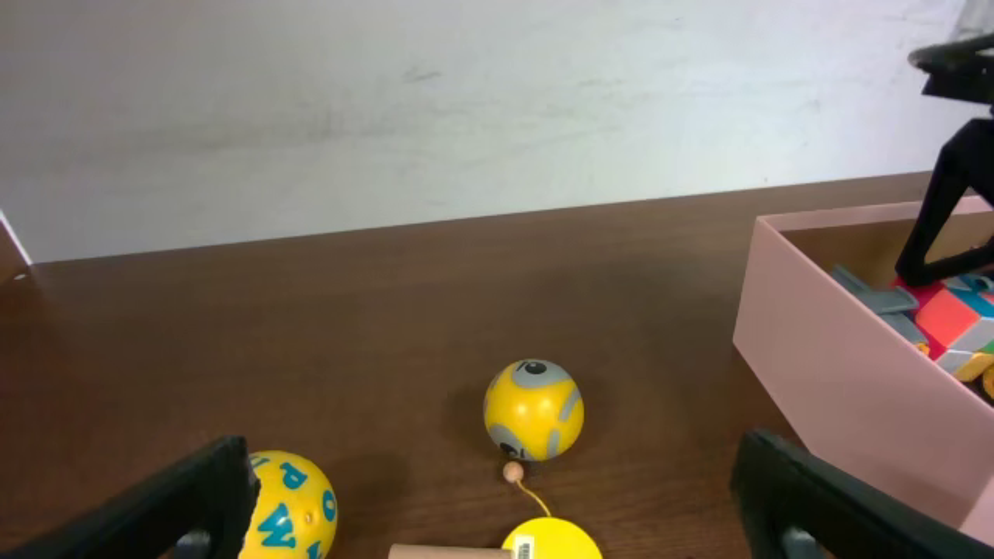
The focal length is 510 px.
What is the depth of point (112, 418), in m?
0.365
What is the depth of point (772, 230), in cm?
30.2
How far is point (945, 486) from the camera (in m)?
0.200
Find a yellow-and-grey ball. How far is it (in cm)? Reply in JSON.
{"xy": [533, 402], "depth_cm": 26.8}
